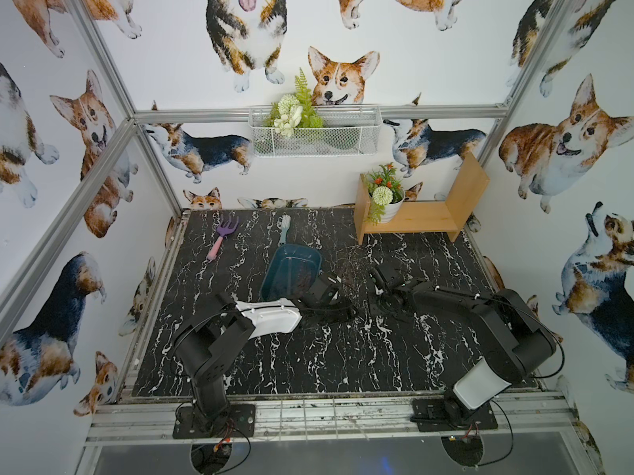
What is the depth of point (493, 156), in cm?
104.9
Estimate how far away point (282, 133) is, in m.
0.844
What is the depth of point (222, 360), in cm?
47.4
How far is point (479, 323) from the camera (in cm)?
48.4
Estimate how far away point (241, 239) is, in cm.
114.4
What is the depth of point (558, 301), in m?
0.798
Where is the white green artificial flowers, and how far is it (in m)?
(289, 111), 0.813 m
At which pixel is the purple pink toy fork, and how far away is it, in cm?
(224, 229), 117.7 cm
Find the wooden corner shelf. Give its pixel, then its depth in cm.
(449, 216), 112.1 cm
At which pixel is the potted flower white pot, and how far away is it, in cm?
(386, 192), 95.4 cm
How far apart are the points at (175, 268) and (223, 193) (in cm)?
35.6
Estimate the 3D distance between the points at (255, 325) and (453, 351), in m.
0.650
